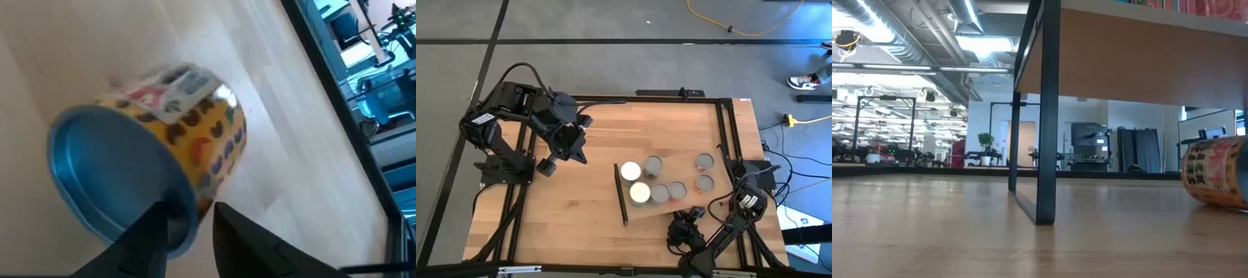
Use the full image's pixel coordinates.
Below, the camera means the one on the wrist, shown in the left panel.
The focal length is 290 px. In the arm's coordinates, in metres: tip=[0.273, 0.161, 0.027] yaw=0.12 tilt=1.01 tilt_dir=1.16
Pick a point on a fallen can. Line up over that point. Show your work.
Fallen can: at (146, 155)
Spot straight below the gripper: (124, 234)
Gap right in the picture ≈ -0.024 m (as if seen from straight overhead; perspective puts the point's pixel right of the landing spot)
Gap up in the picture ≈ 0.015 m
Picture right, in the arm's axes = (cos(yaw), sin(yaw)) = (cos(0.12), sin(0.12)) = (0.993, 0.120)
Picture up, in the arm's axes = (-sin(yaw), cos(yaw)) = (-0.120, 0.993)
Move = gap right × picture right + gap up × picture up = -0.024 × (0.993, 0.120) + 0.015 × (-0.120, 0.993) = (-0.026, 0.012) m
New position = tip + move = (0.273, 0.161) + (-0.026, 0.012) = (0.247, 0.173) m
Distance to move = √((-0.026)² + 0.012²) = 0.029 m
Lined up to begin with (within 0.02 m)? 0.029 ≥ 0.02, so no
